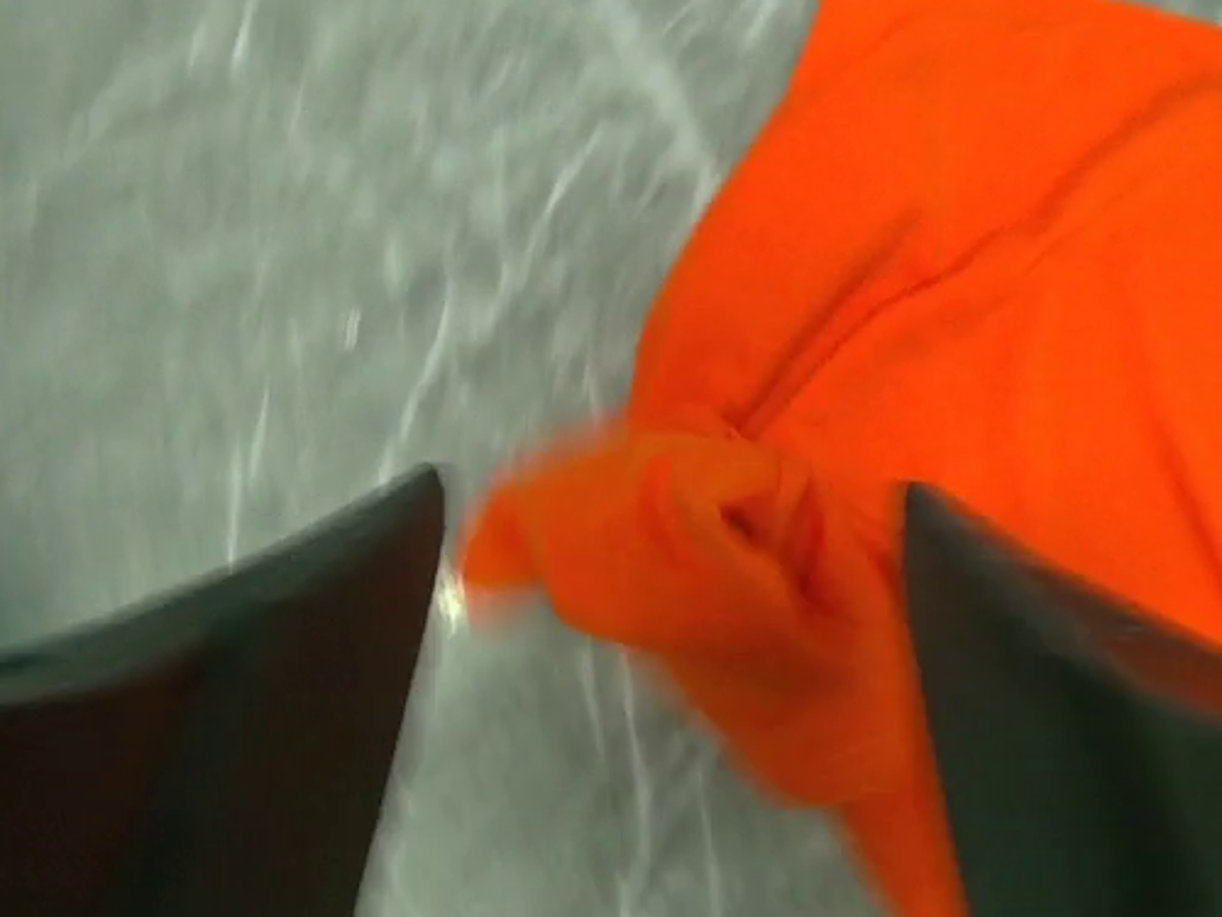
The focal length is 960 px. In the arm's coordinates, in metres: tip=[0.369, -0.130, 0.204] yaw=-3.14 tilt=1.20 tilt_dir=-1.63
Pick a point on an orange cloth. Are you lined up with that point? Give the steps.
Orange cloth: pixel (1127, 275)
Where the gripper would land, going straight down: (620, 585)
Gap right in the image ~ 0.203 m
Gap up in the image ~ 0.136 m
Image right, in the arm's axes = (cos(yaw), sin(yaw)) = (cos(-3.14), sin(-3.14)) = (-1.000, -0.002)
Image up, in the arm's axes = (-sin(yaw), cos(yaw)) = (0.002, -1.000)
Move = gap right * image right + gap up * image up = 0.203 * (-1.000, -0.002) + 0.136 * (0.002, -1.000) = (-0.203, -0.136) m
Target = tip + move = (0.369, -0.130) + (-0.203, -0.136) = (0.166, -0.266) m
Length of the move = sqrt((-0.203)**2 + (-0.136)**2) = 0.244 m
Lined up (within 0.02 m)? 0.244 >= 0.02, so no
